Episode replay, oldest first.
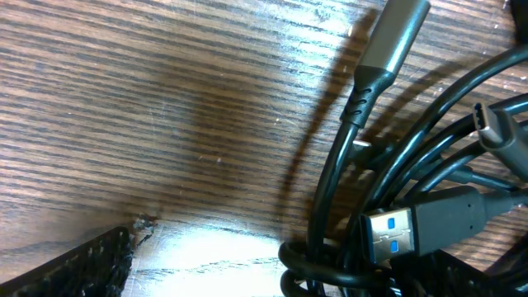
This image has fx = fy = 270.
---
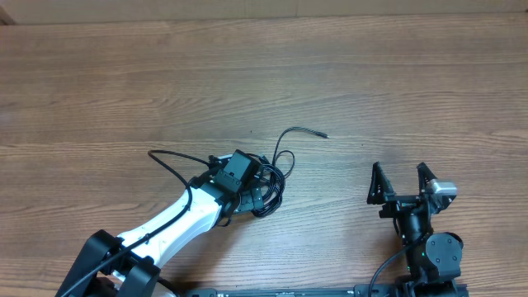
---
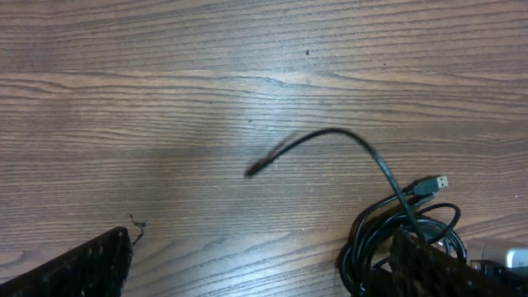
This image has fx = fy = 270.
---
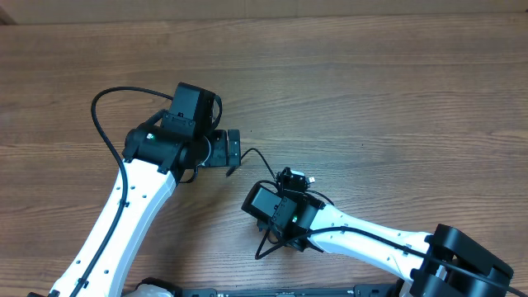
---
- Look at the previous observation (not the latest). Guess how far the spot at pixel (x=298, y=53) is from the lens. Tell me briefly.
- Close to 26.4 cm.
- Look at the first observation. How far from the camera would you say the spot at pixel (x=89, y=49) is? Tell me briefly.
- It's about 8.4 cm away.
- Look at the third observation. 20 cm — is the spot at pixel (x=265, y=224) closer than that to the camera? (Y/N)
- N
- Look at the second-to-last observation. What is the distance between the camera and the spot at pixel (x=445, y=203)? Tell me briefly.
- It's roughly 29.8 cm from the lens.
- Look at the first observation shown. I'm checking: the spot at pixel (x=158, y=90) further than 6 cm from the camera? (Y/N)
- Y
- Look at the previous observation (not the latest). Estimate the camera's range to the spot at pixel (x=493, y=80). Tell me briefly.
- Somewhere near 29.5 cm.
